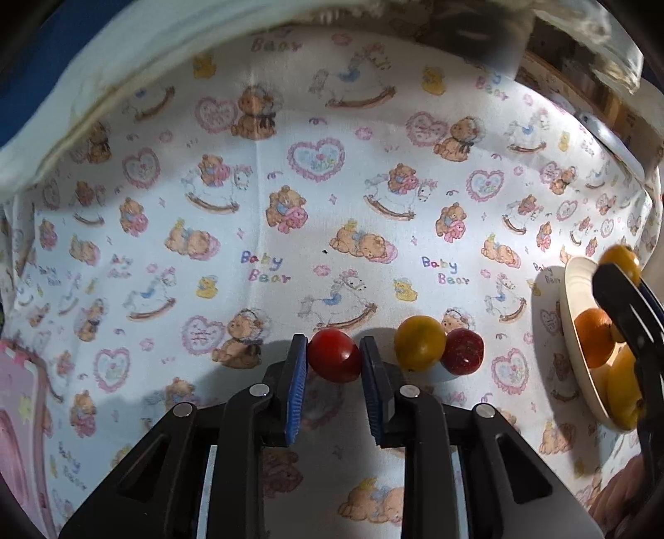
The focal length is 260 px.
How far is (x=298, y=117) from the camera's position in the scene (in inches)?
5.02

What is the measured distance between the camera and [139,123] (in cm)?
11.0

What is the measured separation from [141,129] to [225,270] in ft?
0.40

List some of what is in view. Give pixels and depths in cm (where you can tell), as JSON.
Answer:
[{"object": "plate", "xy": [574, 352]}, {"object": "dark red fruit", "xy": [463, 352], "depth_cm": 11.9}, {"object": "yellow fruit", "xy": [418, 342], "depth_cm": 11.6}]

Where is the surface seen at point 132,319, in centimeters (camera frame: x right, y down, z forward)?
(-13.6, 2.9, 13.3)

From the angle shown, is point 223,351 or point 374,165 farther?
point 374,165

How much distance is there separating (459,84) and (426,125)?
36mm

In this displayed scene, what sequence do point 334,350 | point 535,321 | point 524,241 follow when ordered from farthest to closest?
point 524,241, point 535,321, point 334,350

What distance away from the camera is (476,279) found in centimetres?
17.5

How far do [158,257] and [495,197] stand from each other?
0.28 meters

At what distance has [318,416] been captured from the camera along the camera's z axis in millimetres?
113

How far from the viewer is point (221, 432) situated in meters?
0.06

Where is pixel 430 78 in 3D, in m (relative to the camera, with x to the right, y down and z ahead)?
(0.057, -0.113, 0.104)

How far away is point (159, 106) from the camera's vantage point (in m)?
0.11

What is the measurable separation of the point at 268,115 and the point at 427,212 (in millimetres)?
134

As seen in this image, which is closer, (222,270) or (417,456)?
(417,456)

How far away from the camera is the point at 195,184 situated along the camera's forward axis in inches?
6.05

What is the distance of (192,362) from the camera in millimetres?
123
